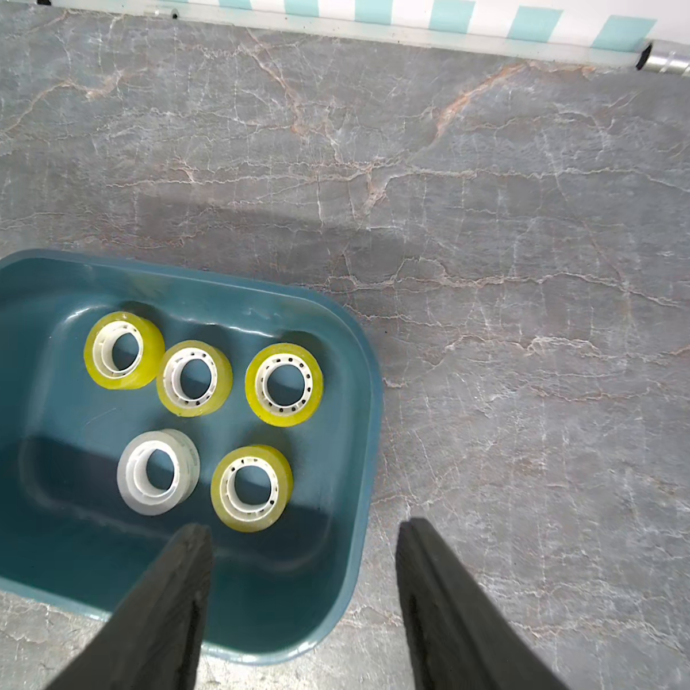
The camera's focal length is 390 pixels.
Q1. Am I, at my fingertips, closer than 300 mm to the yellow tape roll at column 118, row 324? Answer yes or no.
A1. yes

